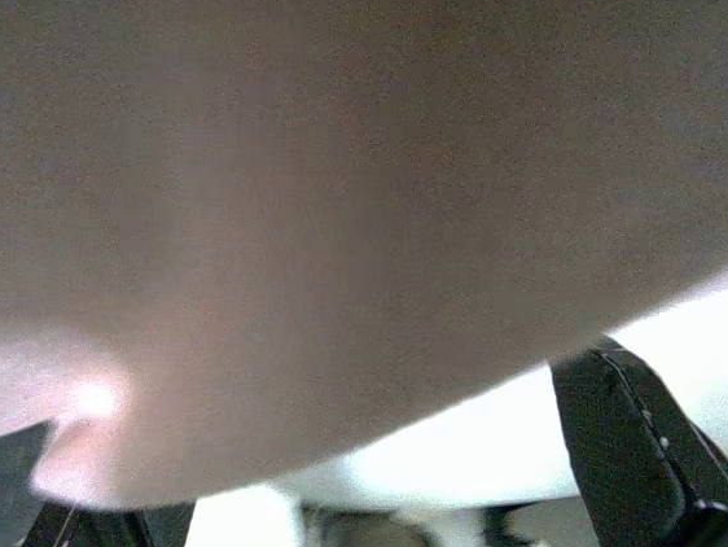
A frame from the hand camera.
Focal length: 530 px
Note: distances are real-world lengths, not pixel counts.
### need distance pixel (704, 453) to pixel (613, 364)
about 1.7cm

### How far is pixel (622, 423) from where the picture was taken?
about 7.8cm

### Can you tell how far pixel (599, 355) is from the camera?
about 8.7cm

### Guess how far pixel (613, 364) is from the lens.
about 8.4cm

### Find the distance between pixel (657, 517) and the camera.
about 7.0cm

### What's the range from the camera to pixel (84, 510)?
about 6.7cm

